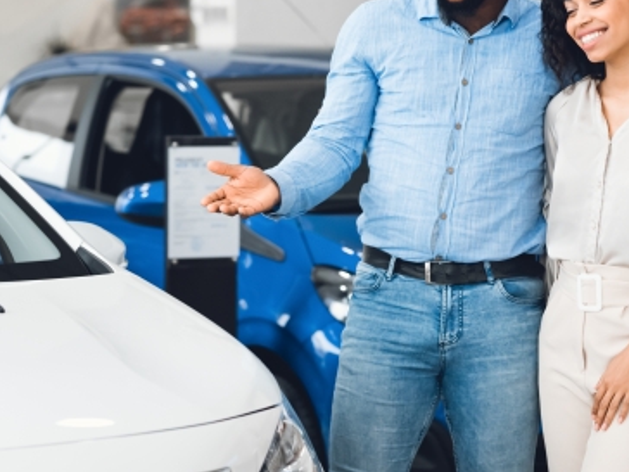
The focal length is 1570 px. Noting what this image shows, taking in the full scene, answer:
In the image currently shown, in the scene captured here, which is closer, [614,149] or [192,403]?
[192,403]

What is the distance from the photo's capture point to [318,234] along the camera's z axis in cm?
412

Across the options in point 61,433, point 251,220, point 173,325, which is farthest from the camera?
point 251,220

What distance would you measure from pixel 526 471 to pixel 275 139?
198 centimetres

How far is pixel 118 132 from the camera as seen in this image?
5.10 metres

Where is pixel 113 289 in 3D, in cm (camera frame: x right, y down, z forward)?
(-34, 9, 266)

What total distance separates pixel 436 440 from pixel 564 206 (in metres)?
1.24

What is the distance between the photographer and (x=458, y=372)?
2871 mm

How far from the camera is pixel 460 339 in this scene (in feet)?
9.31

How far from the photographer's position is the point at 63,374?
2.20 meters

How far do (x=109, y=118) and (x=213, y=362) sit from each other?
2.85m

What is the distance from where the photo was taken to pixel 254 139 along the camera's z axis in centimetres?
462

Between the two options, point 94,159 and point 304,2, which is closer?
point 94,159

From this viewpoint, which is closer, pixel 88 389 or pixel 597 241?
pixel 88 389

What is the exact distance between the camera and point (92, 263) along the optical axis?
2802 millimetres

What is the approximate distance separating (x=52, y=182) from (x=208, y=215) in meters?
1.21

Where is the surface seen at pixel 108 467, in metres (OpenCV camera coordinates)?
(-0.26, 0.30, 2.01)

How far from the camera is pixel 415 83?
2.87 meters

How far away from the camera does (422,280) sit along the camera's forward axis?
2.85 m

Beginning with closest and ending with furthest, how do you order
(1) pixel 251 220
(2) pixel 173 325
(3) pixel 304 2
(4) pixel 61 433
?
1. (4) pixel 61 433
2. (2) pixel 173 325
3. (1) pixel 251 220
4. (3) pixel 304 2

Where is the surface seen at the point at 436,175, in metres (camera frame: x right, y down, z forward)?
(0.22, -0.11, 2.84)

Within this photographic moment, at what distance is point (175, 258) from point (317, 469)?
5.72ft

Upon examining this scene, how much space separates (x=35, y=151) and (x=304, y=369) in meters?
1.76
